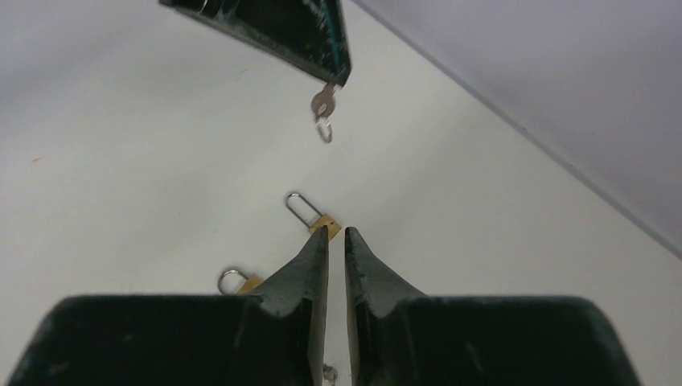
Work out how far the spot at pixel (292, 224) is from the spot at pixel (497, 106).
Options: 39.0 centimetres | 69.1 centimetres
39.0 centimetres
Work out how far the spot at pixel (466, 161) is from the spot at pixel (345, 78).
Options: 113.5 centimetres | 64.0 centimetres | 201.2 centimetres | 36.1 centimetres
36.1 centimetres
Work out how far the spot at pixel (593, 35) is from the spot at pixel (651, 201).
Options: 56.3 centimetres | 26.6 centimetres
26.6 centimetres
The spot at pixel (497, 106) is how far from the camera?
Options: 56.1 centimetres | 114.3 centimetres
56.1 centimetres
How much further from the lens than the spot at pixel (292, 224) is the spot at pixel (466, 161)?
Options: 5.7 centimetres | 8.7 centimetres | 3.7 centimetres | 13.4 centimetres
8.7 centimetres
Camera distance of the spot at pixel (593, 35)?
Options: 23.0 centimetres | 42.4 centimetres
42.4 centimetres
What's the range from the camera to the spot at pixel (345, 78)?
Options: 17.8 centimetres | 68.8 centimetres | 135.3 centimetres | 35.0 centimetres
17.8 centimetres
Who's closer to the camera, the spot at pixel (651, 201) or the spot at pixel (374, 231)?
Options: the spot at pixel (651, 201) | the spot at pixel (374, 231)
the spot at pixel (374, 231)
